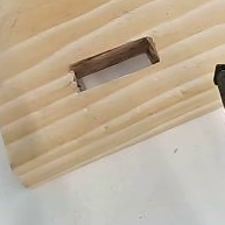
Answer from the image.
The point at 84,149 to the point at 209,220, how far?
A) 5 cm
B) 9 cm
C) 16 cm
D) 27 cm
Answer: A
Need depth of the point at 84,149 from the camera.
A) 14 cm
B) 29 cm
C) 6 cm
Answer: A
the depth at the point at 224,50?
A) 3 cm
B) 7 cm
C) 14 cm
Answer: C
